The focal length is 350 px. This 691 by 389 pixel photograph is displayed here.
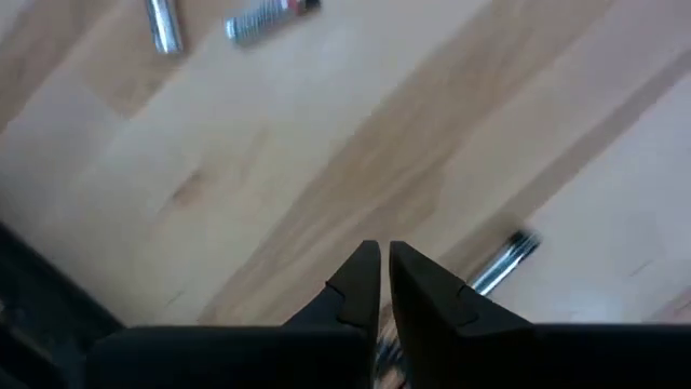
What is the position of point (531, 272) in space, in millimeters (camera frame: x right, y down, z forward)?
(118, 47, 225)

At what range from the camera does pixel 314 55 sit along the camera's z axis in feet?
0.618

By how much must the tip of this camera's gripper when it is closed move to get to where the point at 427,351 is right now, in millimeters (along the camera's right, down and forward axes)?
(5, 10, -42)

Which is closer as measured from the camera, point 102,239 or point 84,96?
point 84,96

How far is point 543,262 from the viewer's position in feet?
0.730

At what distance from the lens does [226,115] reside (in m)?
0.198

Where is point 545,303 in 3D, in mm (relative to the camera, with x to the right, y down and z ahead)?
(131, 69, 231)

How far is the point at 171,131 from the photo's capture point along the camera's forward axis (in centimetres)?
20.1

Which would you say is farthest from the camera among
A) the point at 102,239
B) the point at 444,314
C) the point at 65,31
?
the point at 102,239

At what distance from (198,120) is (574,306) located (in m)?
0.266

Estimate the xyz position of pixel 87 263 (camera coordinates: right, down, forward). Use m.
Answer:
(-0.170, 0.041, 0.225)

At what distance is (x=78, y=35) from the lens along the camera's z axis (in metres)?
0.186

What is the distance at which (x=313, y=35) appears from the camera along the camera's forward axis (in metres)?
0.185

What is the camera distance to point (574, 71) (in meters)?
0.189

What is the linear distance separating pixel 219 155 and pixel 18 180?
4.96 inches

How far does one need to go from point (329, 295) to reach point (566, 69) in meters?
0.193

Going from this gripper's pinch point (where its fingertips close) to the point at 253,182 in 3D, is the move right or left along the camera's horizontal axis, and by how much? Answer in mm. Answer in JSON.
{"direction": "left", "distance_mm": 67}

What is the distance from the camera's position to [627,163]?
20.3cm

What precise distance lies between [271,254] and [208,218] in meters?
0.044

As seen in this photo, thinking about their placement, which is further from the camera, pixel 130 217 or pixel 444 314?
pixel 130 217

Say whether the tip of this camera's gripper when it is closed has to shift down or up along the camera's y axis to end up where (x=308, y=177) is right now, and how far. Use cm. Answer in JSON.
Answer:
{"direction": "up", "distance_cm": 3.2}

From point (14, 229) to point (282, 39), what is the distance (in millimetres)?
207

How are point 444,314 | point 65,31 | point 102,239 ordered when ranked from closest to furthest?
point 444,314 → point 65,31 → point 102,239

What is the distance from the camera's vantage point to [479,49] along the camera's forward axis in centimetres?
18.6

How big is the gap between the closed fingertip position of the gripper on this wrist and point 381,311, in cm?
13.1

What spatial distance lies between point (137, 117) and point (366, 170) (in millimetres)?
135

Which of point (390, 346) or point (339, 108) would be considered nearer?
point (339, 108)
